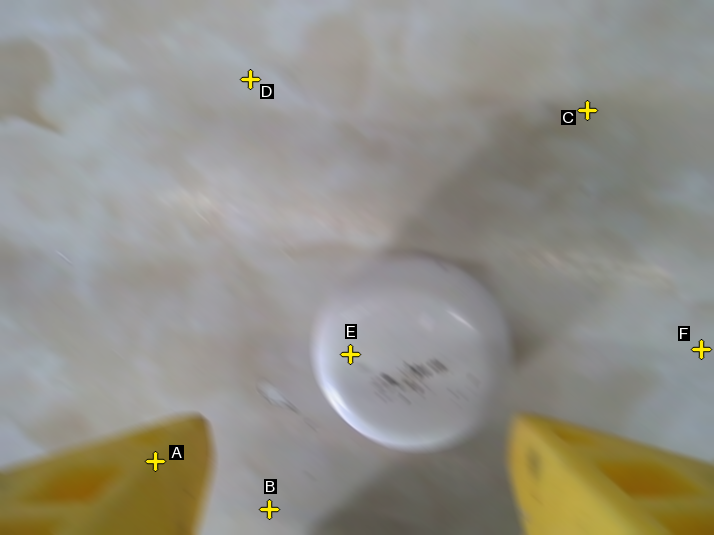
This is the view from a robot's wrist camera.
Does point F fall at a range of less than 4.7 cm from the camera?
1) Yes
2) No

2

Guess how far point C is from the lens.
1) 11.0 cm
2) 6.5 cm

1

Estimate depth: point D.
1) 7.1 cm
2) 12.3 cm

2

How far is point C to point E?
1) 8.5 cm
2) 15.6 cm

1

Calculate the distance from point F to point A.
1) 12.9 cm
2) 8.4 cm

1

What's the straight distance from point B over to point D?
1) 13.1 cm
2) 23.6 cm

1

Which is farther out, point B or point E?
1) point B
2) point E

1

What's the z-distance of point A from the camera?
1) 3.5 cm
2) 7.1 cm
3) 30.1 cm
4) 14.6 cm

2

